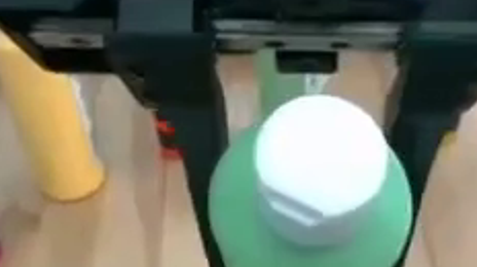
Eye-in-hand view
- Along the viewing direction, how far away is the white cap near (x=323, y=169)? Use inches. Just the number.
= 5.2
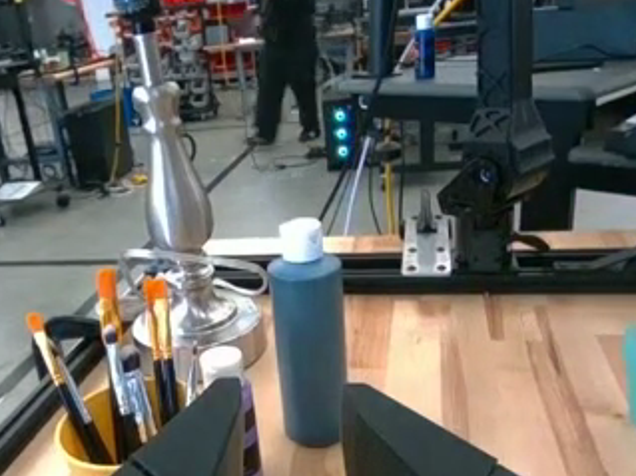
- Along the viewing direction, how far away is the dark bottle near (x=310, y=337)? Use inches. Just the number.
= 17.0
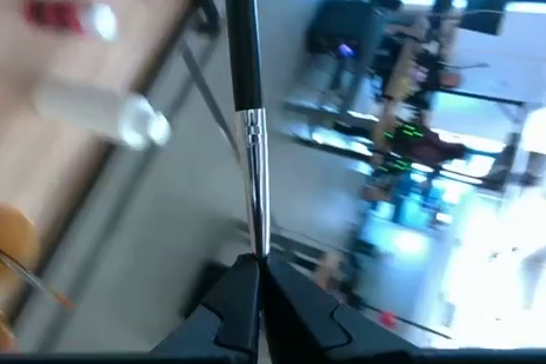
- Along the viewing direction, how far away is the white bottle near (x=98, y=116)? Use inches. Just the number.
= 15.1
